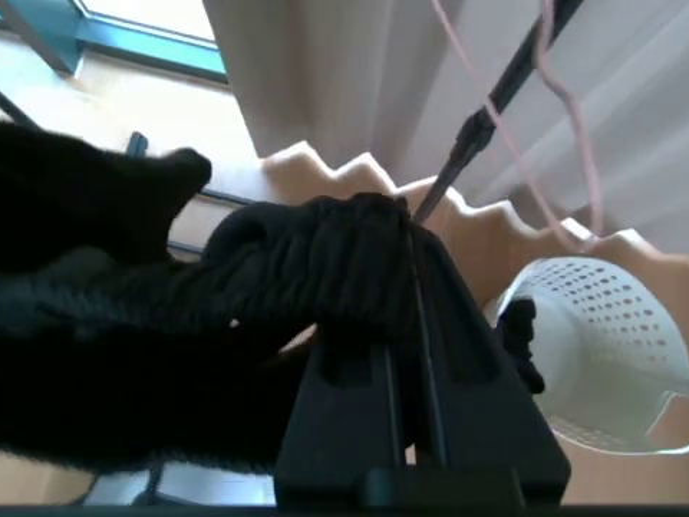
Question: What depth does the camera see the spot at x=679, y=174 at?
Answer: 89.5 centimeters

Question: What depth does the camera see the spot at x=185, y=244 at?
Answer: 126.3 centimeters

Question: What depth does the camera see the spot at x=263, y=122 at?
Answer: 112.0 centimeters

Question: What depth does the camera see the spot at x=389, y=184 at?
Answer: 133.6 centimeters

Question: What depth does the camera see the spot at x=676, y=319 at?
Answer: 130.0 centimeters

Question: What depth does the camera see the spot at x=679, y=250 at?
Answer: 127.9 centimeters

